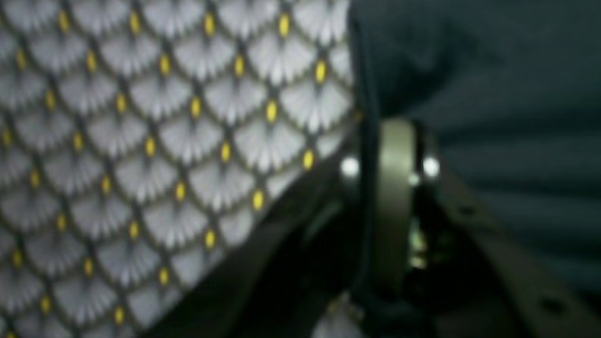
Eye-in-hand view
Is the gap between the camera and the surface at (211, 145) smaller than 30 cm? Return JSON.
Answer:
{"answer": true}
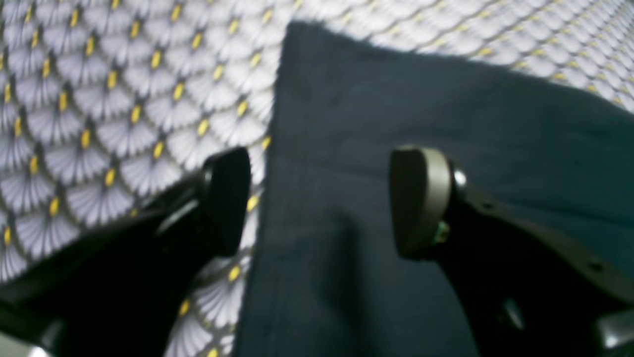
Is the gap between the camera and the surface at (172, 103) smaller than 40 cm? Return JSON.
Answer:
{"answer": true}
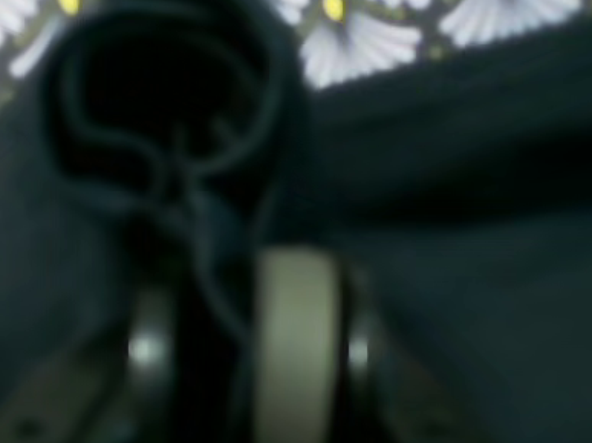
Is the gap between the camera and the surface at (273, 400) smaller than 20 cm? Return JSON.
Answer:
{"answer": true}
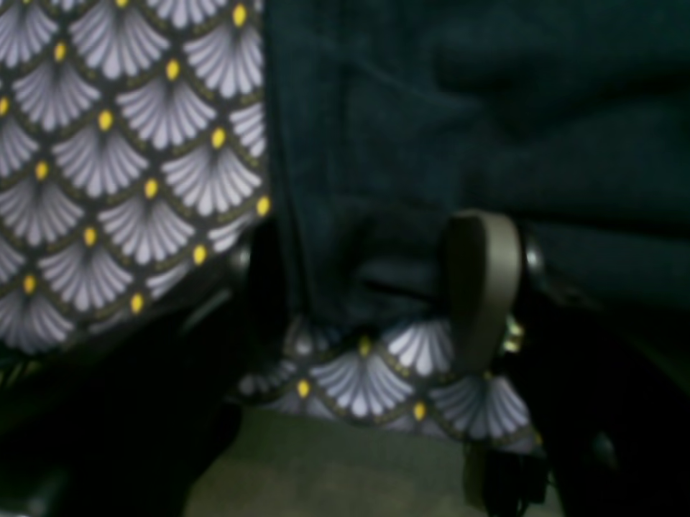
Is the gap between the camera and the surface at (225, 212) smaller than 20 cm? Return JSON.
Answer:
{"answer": true}
